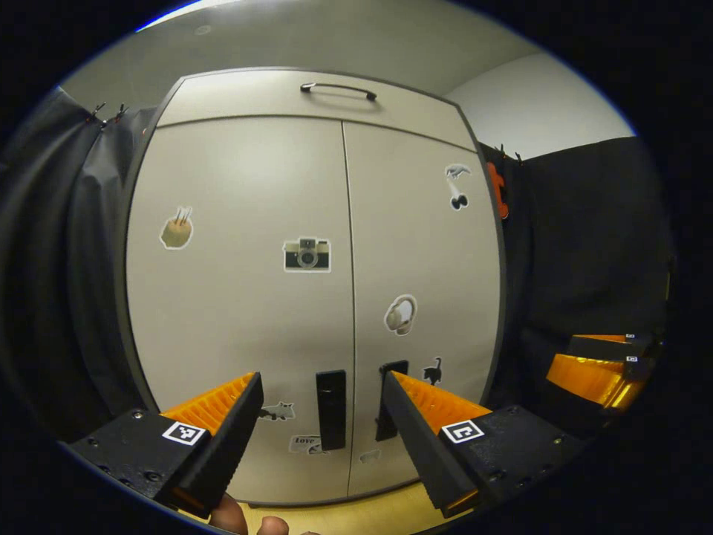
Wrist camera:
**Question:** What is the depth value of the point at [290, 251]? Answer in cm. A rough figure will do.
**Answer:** 23 cm

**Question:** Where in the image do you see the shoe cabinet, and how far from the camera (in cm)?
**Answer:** [308, 312], 24 cm

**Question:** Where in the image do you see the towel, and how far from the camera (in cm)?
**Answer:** no towel in this image

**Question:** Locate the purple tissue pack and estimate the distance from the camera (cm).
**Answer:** not in the image

